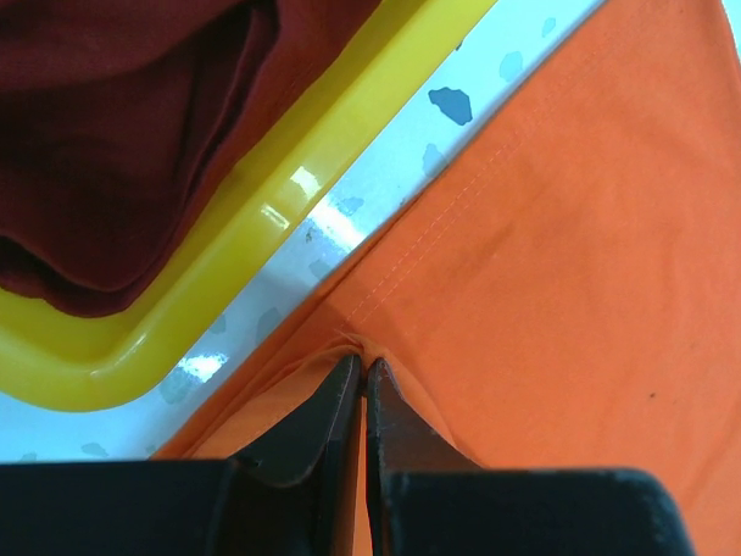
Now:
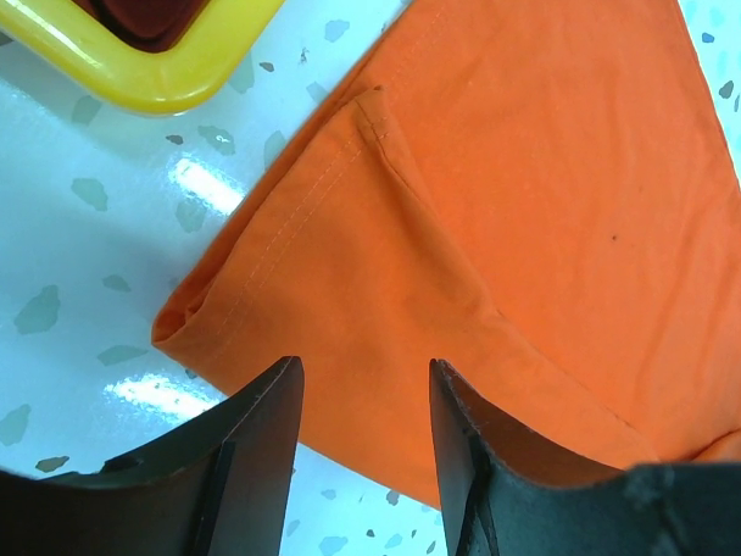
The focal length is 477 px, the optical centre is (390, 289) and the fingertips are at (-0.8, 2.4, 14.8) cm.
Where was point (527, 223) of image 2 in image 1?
[547, 384]
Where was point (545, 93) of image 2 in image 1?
[586, 256]
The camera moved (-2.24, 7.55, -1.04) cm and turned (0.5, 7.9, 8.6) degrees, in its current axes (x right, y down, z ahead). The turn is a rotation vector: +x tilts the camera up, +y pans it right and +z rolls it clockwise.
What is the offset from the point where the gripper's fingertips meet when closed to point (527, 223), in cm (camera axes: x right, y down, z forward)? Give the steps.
In image 1: (547, 384)
Lens distortion: small
Corrected for the turn = (547, 384) rotated by (-0.5, -7.9, -8.6) degrees = (489, 366)
Disparity in y = 366 − 223 = 143 px
Pixels from centre = 366 − 289 = 77 px
Depth = (focal length × move down − pixels from centre × move ahead) / disparity = (477 × 7.55 − 77 × (-1.04)) / 143 = (3601.35 − (-80.08)) / 143 = 3681.43 / 143 = 25.7 cm
Right of the camera = (x − centre x) × depth / focal length = (527 − 390) × 25.7 / 477 = 7.4 cm
Down from the camera = (y − centre y) × depth / focal length = (223 − 289) × 25.7 / 477 = -3.6 cm
Offset = (right, down, depth) − fingertips = (7.4, -3.6, 25.7) − (-0.8, 2.4, 14.8) = (8.2, -6.0, 10.9) cm
If I closed now, would that point be between the fingertips? no
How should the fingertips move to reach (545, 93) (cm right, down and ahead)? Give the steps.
In image 1: (586, 256)
Lens distortion: small
Corrected for the turn = (586, 256) rotated by (-0.5, -7.9, -8.6) degrees = (507, 239)
Disparity in y = 239 − 93 = 146 px
Pixels from centre = 239 − 289 = -50 px
Depth = (focal length × move down − pixels from centre × move ahead) / disparity = (477 × 7.55 − (-50) × (-1.04)) / 146 = (3601.35 − 52) / 146 = 3549.35 / 146 = 24.3 cm
Right of the camera ≈ 8.0 cm
Down from the camera ≈ -10.1 cm
Offset = (right, down, depth) − fingertips = (8.0, -10.1, 24.3) − (-0.8, 2.4, 14.8) = (8.8, -12.5, 9.5) cm
If I closed now, would that point be between the fingertips? no
